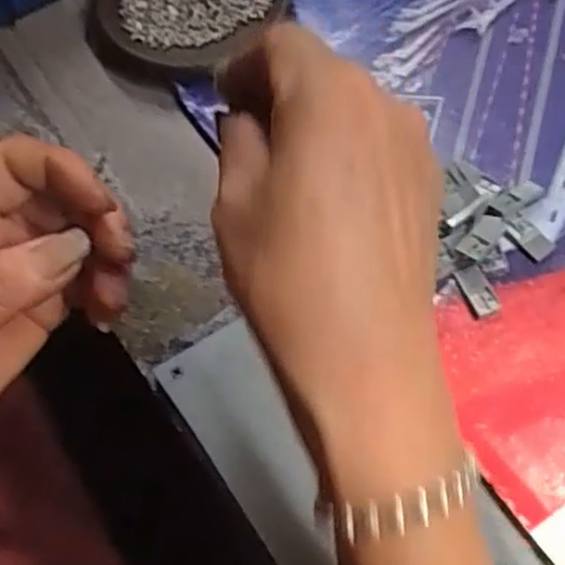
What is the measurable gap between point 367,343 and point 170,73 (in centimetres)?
30.0

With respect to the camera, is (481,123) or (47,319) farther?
(481,123)

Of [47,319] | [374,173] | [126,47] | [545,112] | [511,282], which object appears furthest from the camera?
[126,47]

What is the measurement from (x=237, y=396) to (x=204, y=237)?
99 millimetres

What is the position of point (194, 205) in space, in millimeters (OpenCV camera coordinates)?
(-47, -41, 409)

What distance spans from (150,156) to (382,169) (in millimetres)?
251

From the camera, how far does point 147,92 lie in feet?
1.48

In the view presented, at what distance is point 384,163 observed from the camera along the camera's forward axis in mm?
205

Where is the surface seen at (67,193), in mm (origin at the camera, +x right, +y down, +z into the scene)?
(-75, -31, 269)

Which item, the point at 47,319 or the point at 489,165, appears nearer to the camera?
the point at 47,319

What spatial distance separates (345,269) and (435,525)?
7.1 cm

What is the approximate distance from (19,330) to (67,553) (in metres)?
0.20

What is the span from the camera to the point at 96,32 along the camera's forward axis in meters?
0.47

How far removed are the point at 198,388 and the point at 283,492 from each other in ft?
0.22

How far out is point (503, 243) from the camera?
370mm

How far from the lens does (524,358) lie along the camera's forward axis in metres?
0.34

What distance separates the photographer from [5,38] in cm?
48.6

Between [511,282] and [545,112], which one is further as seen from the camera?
[545,112]

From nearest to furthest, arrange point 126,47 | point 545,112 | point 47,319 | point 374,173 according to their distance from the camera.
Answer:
point 374,173 < point 47,319 < point 545,112 < point 126,47

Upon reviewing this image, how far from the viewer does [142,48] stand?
17.71 inches

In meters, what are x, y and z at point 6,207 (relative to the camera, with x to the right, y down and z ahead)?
(-0.099, -0.026, 0.275)

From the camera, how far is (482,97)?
0.42 metres

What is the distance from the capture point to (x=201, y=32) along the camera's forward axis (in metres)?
0.45
